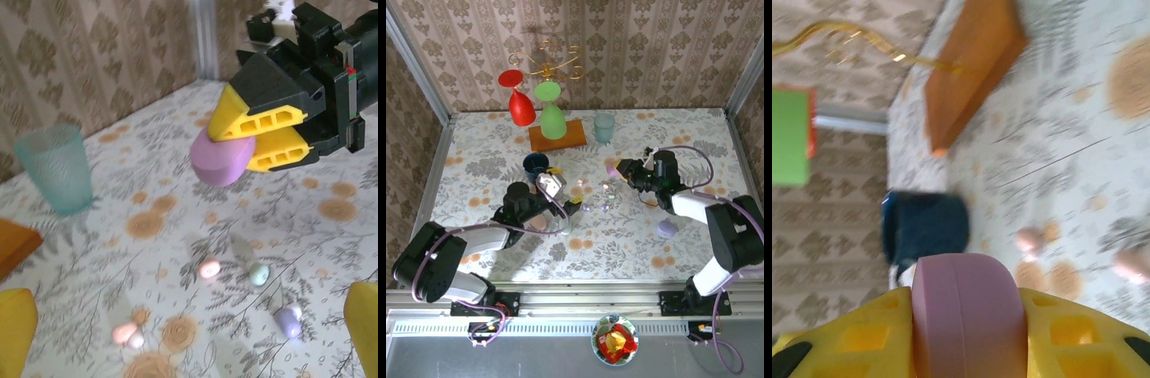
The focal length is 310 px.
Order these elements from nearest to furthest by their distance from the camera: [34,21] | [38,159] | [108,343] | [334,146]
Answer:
[334,146]
[108,343]
[38,159]
[34,21]

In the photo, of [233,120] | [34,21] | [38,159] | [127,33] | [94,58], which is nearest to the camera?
[233,120]

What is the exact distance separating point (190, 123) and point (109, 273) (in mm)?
353

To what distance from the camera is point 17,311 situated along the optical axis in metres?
0.085

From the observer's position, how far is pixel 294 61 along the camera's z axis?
211 millimetres

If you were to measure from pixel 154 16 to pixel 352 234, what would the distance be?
588 mm

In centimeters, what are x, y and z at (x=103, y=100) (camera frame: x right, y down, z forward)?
(-17.1, -17.7, 60.9)

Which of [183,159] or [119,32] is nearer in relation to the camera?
[183,159]

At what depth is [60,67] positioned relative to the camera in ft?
1.708

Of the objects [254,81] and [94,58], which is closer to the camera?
[254,81]

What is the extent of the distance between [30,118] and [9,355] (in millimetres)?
502

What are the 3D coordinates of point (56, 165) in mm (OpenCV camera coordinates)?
(-149, -26, 344)

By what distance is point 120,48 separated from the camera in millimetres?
608

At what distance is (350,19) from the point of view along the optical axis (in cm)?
57.8

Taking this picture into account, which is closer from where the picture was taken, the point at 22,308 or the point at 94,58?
the point at 22,308

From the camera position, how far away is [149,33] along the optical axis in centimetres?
65.4

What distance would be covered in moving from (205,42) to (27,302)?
0.796 m

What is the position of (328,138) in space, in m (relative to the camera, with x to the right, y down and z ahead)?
(0.101, -0.037, 0.222)

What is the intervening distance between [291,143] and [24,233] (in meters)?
0.300

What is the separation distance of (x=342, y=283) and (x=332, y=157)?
0.720 feet

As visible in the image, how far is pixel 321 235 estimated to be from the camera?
1.044 ft

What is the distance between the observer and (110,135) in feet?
1.910

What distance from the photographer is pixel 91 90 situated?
0.582 meters
